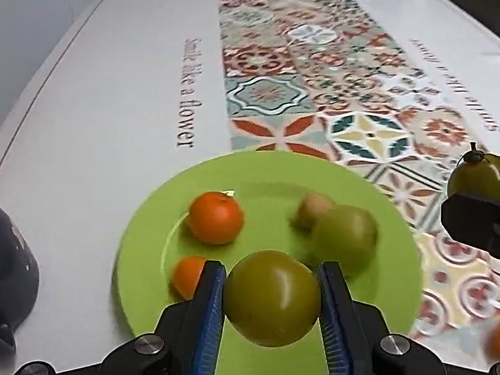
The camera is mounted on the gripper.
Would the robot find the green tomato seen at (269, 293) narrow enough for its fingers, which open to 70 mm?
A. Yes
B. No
A
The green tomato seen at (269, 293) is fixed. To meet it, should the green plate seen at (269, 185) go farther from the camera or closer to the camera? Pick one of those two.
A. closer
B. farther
A
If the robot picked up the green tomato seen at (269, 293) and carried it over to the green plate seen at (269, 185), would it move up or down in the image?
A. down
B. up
B
